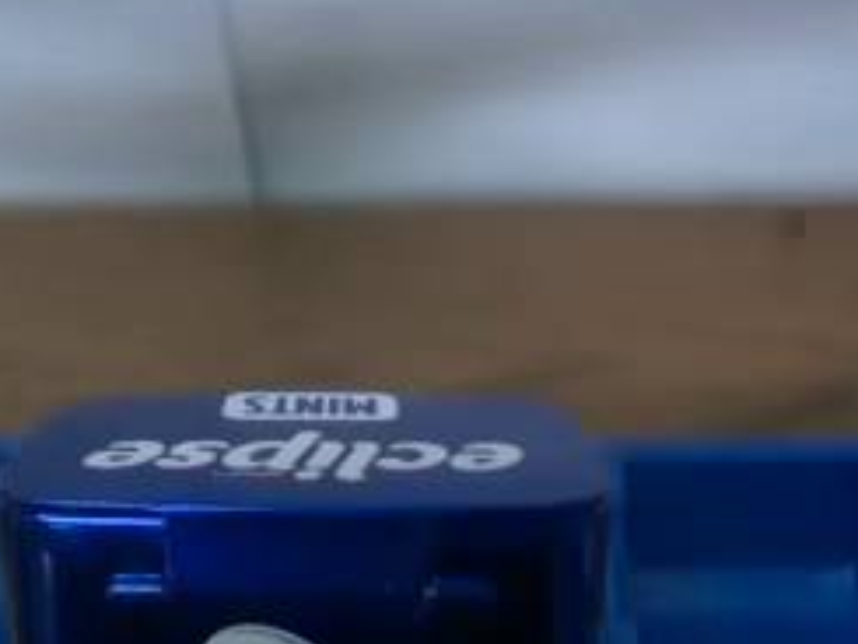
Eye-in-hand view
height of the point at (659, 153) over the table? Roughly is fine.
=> Measured up from the table, the point at (659, 153) is at 0.03 m.
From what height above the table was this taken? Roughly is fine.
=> The lens's height over the table is 0.34 m.
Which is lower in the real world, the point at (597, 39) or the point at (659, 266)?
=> Of the point at (597, 39) and the point at (659, 266), the point at (659, 266) is lower.
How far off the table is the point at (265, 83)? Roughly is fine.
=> Measured up from the table, the point at (265, 83) is at 0.07 m.
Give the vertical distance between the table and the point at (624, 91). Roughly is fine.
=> Relative to the table, the height of the point at (624, 91) is 0.06 m.
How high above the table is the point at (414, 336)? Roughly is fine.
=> Relative to the table, the height of the point at (414, 336) is 0.00 m.
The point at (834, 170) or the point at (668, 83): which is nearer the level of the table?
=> The one that's lower is the point at (834, 170).
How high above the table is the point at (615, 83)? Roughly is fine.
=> Measured up from the table, the point at (615, 83) is at 0.07 m.
